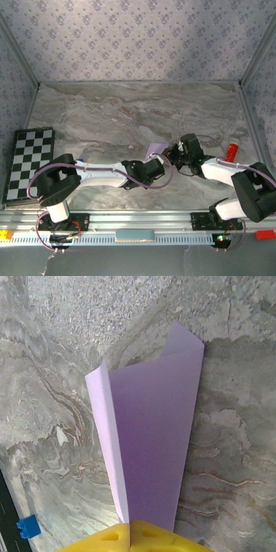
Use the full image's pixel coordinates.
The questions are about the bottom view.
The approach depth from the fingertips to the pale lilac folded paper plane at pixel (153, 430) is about 35mm.
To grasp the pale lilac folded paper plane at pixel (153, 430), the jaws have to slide right.
